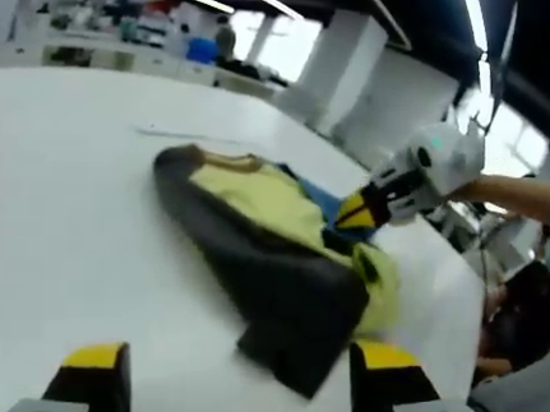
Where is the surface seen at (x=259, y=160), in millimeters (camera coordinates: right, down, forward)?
(-25, -80, 465)

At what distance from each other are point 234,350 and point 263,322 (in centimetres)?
2.9

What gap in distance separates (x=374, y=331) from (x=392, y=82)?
520.5 centimetres

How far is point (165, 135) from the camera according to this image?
41.2 cm

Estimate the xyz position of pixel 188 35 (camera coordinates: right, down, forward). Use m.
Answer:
(-0.825, -1.821, 2.328)

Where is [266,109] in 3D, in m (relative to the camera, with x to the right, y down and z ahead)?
(-0.028, -0.394, 1.055)

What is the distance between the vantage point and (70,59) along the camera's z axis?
2.916 m

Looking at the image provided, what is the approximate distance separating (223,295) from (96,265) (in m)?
0.101

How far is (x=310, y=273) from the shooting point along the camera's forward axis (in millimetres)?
206

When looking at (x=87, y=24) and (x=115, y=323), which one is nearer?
(x=115, y=323)

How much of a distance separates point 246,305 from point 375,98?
5.189 m

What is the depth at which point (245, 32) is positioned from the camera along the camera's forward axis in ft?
18.324

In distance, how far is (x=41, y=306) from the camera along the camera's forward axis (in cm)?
11.3

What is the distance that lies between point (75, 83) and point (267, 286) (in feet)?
2.240

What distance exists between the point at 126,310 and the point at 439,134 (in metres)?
0.313

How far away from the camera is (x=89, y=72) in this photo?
634mm

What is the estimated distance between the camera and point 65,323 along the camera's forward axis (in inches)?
4.56

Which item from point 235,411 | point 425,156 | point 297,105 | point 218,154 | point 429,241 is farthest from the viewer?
point 297,105

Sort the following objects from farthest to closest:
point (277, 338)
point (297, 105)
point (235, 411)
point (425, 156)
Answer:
point (297, 105), point (425, 156), point (277, 338), point (235, 411)

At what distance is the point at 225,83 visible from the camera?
2.575 m

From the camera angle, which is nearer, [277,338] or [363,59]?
[277,338]

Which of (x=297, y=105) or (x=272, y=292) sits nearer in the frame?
(x=272, y=292)

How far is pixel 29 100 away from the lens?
33.2 cm
